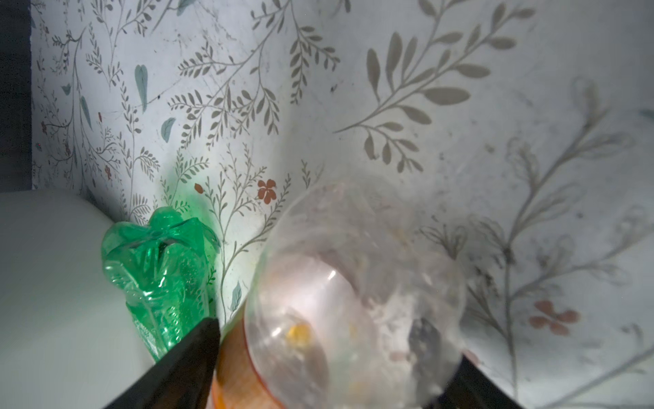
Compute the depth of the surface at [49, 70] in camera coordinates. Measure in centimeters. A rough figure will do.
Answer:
It's roughly 26 centimeters from the lens.
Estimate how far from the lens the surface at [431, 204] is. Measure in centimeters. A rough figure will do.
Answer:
About 9 centimeters.
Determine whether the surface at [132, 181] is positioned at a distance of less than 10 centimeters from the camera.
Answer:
no
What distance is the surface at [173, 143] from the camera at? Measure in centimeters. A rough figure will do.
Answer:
It's 17 centimeters away.
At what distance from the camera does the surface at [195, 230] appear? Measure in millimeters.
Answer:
Close to 153 millimeters.
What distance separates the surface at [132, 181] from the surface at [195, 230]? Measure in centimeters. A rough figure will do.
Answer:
Around 11 centimeters, point to point.
